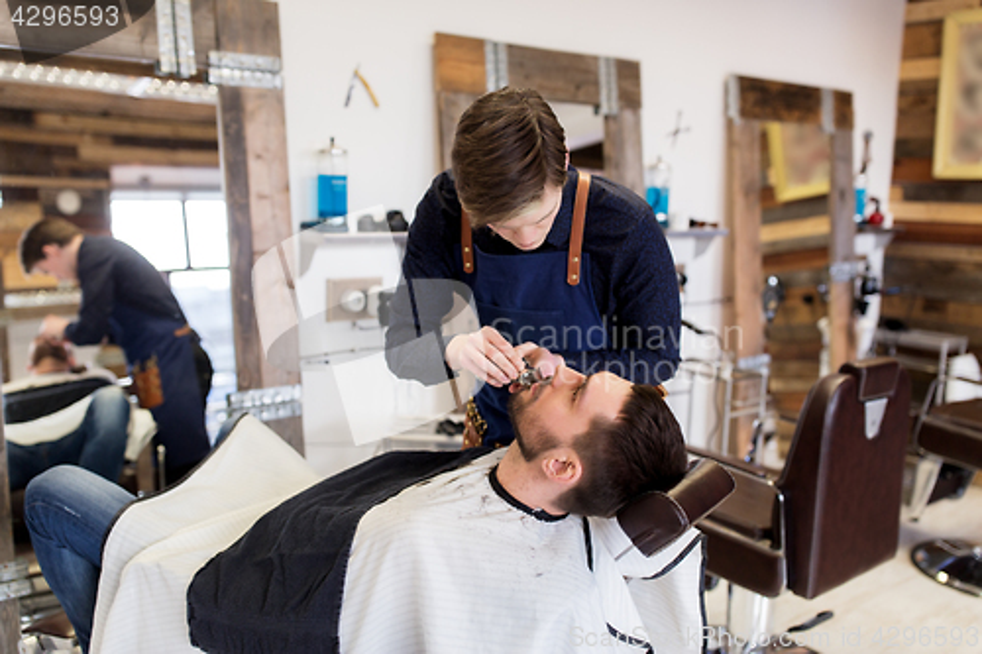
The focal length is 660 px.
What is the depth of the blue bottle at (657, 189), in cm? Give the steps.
Opposite edges: (661, 158), (659, 223)
Physical size ≈ 29.4 cm
Size in pixels = sqrt((661 - 659)^2 + (223 - 158)^2) = 65 px
Depth = focal length * physical size / size in pixels = 660 * 29.4 / 65 = 298.5 cm
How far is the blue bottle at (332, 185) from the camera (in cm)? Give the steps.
Opposite edges: (332, 137), (332, 223)
Physical size ≈ 29.4 cm
Size in pixels = 223 - 137 = 86 px
Depth = focal length * physical size / size in pixels = 660 * 29.4 / 86 = 225.6 cm
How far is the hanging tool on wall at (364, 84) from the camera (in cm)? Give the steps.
Opposite edges: (354, 68), (377, 108)
Physical size ≈ 16.0 cm
Size in pixels = sqrt((377 - 354)^2 + (108 - 68)^2) = 46 px
Depth = focal length * physical size / size in pixels = 660 * 16.0 / 46 = 229.6 cm
